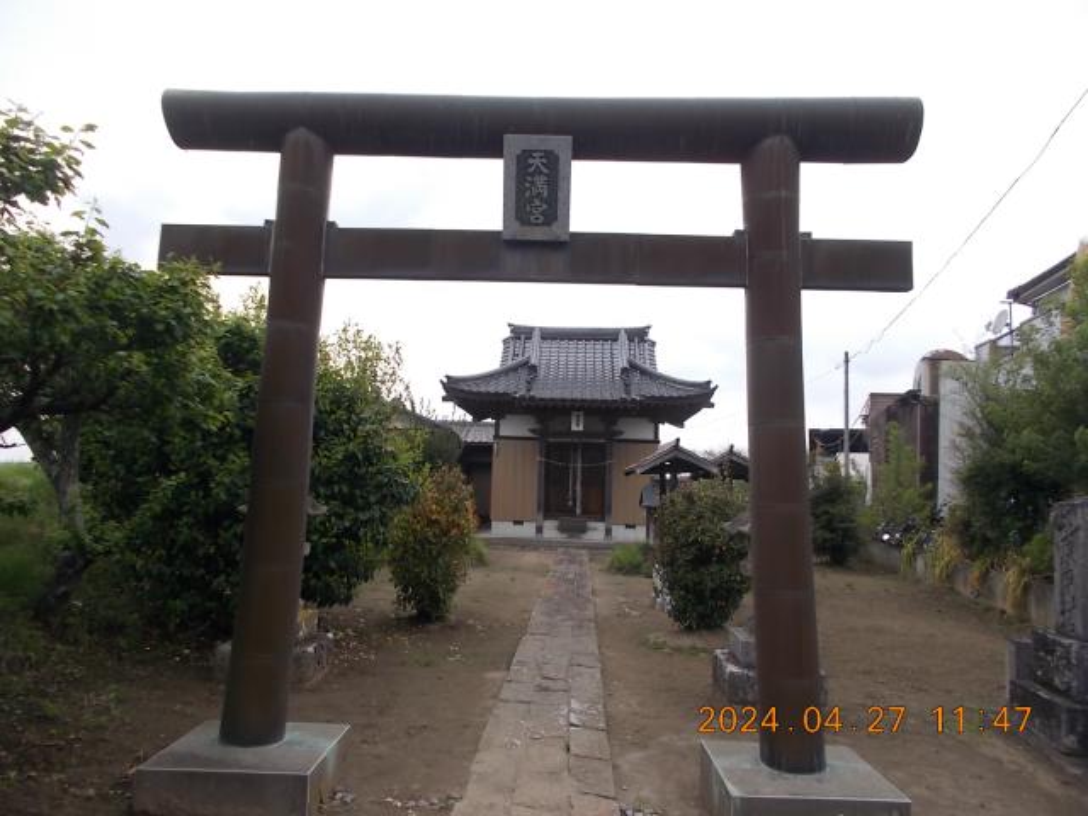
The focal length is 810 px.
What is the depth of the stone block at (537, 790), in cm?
514.5
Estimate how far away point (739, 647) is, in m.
7.53
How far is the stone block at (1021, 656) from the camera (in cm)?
714.1
